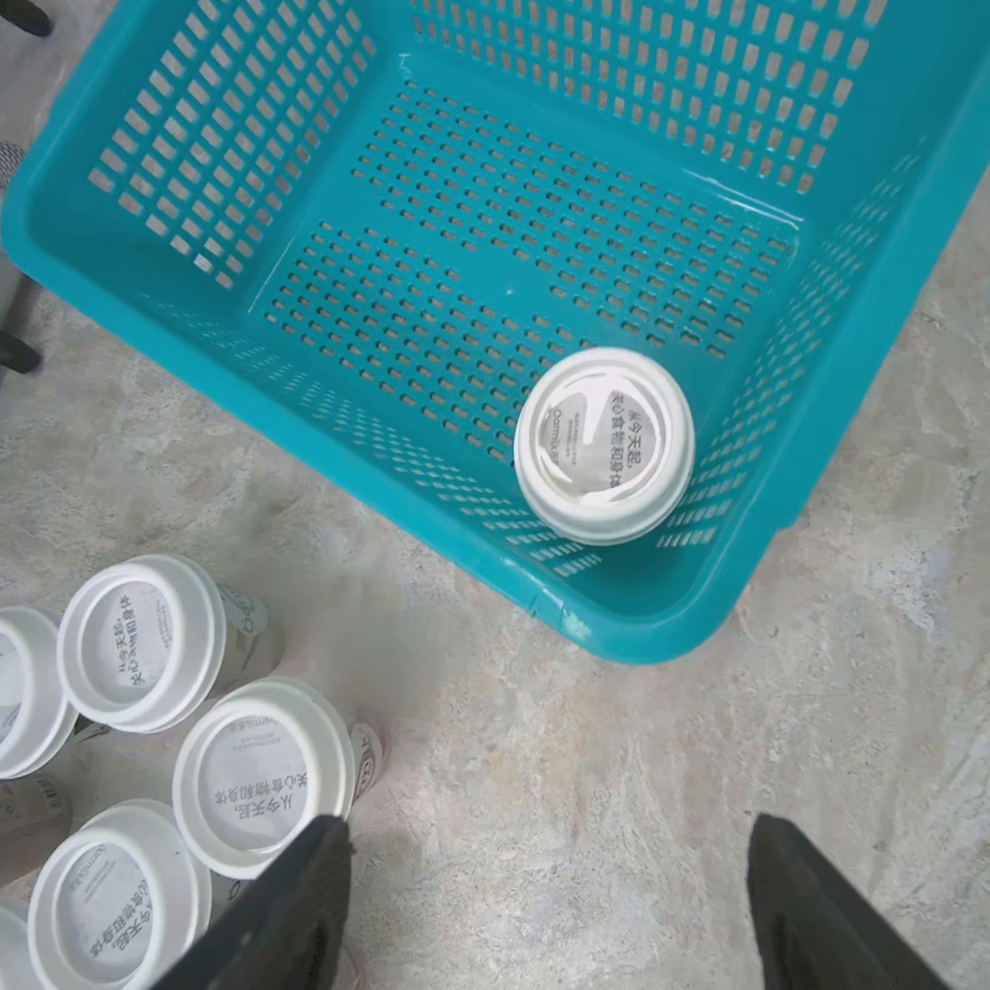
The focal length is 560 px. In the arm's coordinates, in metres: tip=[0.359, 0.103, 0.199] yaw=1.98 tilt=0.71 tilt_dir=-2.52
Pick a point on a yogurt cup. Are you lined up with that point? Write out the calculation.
Yogurt cup: at (167, 637)
Spot straight below the gripper: (617, 718)
Gap right in the image ~ -0.188 m
Gap up in the image ~ 0.034 m
Image right, in the arm's axes = (cos(yaw), sin(yaw)) = (cos(1.98), sin(1.98)) = (-0.398, 0.917)
Image up, in the arm's axes = (-sin(yaw), cos(yaw)) = (-0.917, -0.398)
Move = gap right * image right + gap up * image up = -0.188 * (-0.398, 0.917) + 0.034 * (-0.917, -0.398) = (0.044, -0.186) m
New position = tip + move = (0.359, 0.103) + (0.044, -0.186) = (0.403, -0.083) m
Distance to move = sqrt(0.044**2 + (-0.186)**2) = 0.191 m
Lined up (within 0.02 m)? 0.191 >= 0.02, so no
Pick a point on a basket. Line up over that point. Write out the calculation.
Basket: at (360, 204)
Spot straight below the gripper: (617, 718)
Gap right in the image ~ -0.155 m
Gap up in the image ~ 0.284 m
Image right, in the arm's axes = (cos(yaw), sin(yaw)) = (cos(1.98), sin(1.98)) = (-0.398, 0.917)
Image up, in the arm's axes = (-sin(yaw), cos(yaw)) = (-0.917, -0.398)
Move = gap right * image right + gap up * image up = -0.155 * (-0.398, 0.917) + 0.284 * (-0.917, -0.398) = (-0.199, -0.255) m
New position = tip + move = (0.359, 0.103) + (-0.199, -0.255) = (0.160, -0.152) m
Distance to move = sqrt((-0.199)**2 + (-0.255)**2) = 0.323 m
Already lined up (within 0.02 m)? 0.323 >= 0.02, so no
